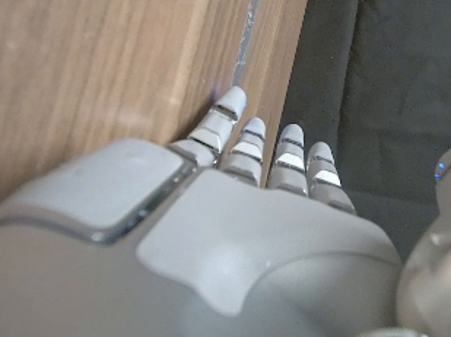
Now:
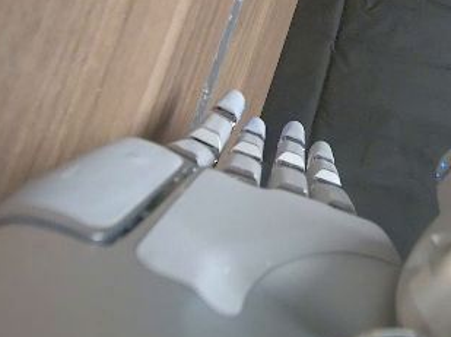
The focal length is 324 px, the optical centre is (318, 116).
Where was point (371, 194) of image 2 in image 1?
[409, 145]
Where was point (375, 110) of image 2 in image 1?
[410, 56]
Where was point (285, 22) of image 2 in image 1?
out of view
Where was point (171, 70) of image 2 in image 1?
out of view
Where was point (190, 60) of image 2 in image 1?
out of view
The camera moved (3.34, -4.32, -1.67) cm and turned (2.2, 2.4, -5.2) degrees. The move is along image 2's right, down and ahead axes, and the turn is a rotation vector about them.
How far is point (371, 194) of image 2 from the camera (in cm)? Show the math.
Same point in image 1: (409, 145)
Lens distortion: small, but non-square pixels can throw off triangulation
Estimated depth ~ 51.0 cm
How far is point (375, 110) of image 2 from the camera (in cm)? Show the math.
Same point in image 1: (410, 56)
Lens distortion: small, but non-square pixels can throw off triangulation
Estimated depth ~ 51.7 cm
